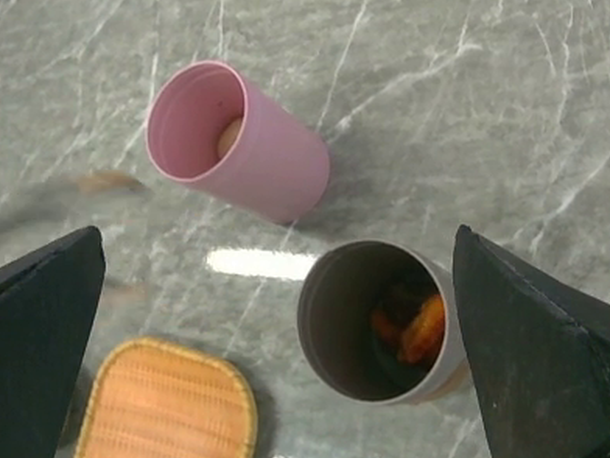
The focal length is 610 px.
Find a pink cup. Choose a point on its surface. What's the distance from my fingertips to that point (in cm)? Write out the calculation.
Where the fingertips would meet: pixel (274, 242), depth ≈ 14.9 cm
Pink cup: pixel (273, 173), depth ≈ 53.3 cm
Forward = object depth - fingertip depth = 53.3 - 14.9 = 38.4 cm
Right of the fingertips ≈ -1.5 cm
Down from the fingertips ≈ -1.2 cm
Straight-line distance = sqrt(forward^2 + right^2 + down^2) = sqrt(38.4^2 + (-1.5)^2 + (-1.2)^2) = 38.4 cm
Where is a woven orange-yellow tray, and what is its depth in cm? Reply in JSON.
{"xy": [165, 449], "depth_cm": 59.5}
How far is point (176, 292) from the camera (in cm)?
65.3
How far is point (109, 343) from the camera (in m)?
0.674
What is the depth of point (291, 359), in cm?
57.2
